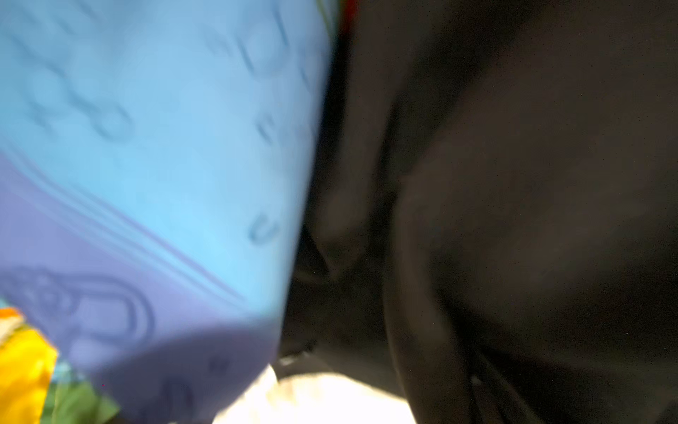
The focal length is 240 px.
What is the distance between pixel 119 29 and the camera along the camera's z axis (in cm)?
5.1

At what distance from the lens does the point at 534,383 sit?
0.065 meters

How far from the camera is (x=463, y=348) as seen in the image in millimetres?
86

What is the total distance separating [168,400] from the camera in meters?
0.064

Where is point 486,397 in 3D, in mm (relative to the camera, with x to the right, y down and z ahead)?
(48, 59, 79)

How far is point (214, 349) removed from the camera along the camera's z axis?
6.5 centimetres

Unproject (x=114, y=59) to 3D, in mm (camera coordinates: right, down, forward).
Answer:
(-50, -30, 52)

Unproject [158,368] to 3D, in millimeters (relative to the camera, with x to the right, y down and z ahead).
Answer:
(-47, 38, 60)

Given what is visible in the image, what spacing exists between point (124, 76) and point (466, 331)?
11.9 centimetres

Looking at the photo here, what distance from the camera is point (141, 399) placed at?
59mm

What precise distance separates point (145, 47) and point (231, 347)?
0.073 metres

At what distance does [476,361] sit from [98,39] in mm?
130

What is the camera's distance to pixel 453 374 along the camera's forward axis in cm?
8.3

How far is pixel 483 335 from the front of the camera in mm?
81

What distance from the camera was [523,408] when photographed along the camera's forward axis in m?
0.060
